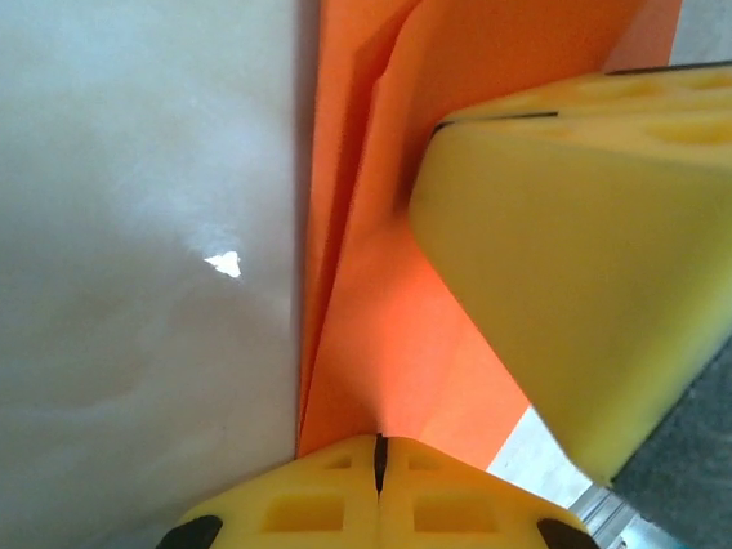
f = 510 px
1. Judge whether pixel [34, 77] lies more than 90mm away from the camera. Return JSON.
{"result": false}
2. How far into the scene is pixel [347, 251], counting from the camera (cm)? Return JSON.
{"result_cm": 6.9}
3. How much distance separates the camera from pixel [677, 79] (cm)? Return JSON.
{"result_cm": 7.3}
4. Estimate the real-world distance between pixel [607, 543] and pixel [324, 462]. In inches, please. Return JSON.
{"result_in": 10.3}
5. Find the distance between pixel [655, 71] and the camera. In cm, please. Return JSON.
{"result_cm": 8.0}
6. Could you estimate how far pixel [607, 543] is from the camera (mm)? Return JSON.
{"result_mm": 269}
